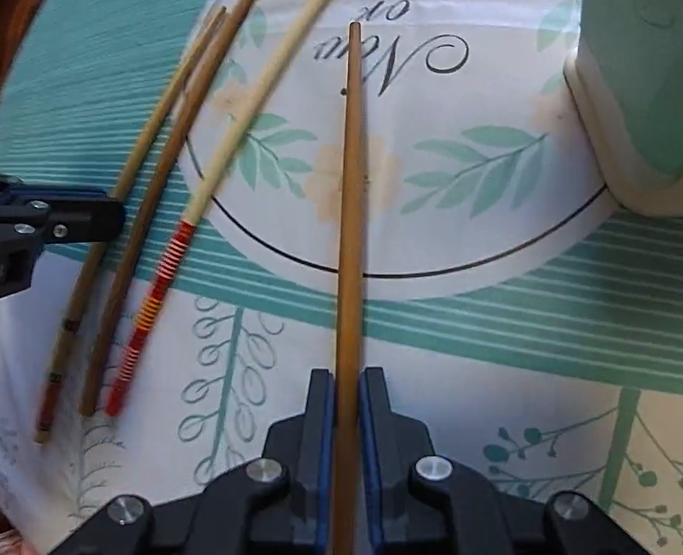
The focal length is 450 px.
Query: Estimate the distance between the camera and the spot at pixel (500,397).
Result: 0.130 m
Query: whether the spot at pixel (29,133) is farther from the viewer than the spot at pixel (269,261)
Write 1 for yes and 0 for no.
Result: 1
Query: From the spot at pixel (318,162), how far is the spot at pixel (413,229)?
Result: 0.045 m
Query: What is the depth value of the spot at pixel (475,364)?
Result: 0.134 m
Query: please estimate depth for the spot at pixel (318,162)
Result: 0.163 m
